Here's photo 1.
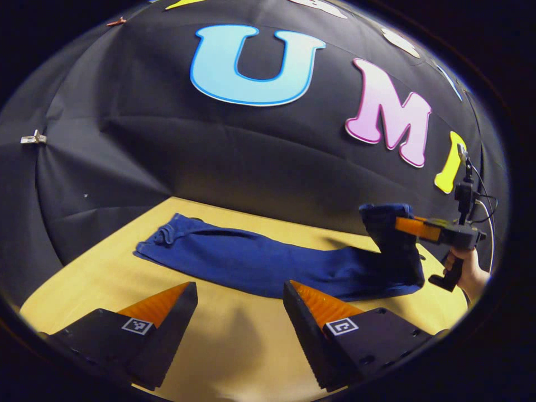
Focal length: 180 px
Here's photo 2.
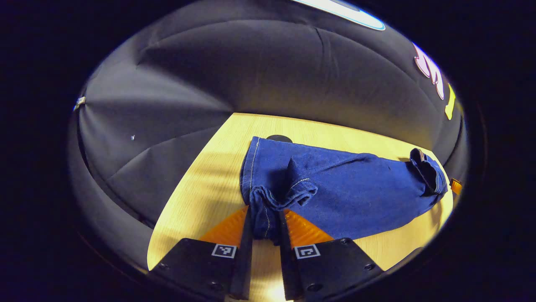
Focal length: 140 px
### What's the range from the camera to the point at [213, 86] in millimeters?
265 mm.

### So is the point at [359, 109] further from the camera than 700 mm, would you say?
No.

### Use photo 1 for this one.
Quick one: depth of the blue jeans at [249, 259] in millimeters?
334 mm.

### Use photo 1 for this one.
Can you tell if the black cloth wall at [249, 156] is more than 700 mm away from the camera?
No.

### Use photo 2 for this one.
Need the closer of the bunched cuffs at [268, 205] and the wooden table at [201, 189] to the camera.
The bunched cuffs.

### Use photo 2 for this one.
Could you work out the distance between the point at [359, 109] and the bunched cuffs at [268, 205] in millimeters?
343 mm.

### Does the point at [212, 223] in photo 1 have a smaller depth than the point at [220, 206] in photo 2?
No.

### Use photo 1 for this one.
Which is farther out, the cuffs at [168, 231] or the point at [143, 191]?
The point at [143, 191].

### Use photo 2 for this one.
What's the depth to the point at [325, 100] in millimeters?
280 mm.

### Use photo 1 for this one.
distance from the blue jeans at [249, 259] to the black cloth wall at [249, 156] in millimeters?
284 mm.

